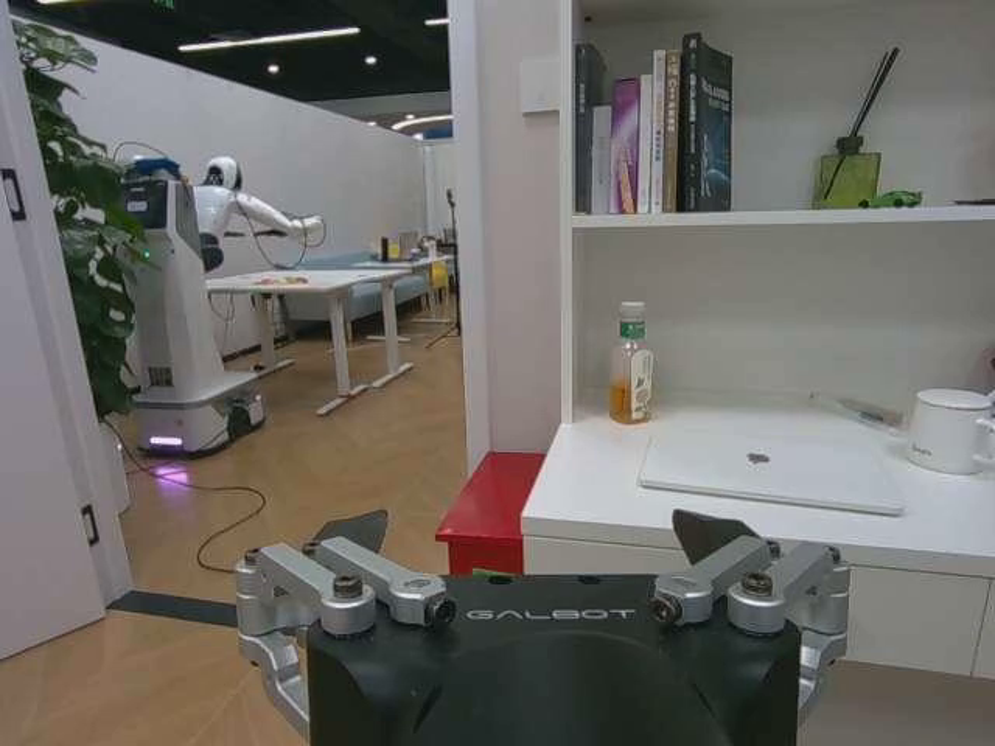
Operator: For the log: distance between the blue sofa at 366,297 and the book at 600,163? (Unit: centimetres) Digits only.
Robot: 468.9
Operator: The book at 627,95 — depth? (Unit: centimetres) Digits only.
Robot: 94.9
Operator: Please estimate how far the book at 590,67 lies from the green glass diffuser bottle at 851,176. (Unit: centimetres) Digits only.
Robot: 48.0
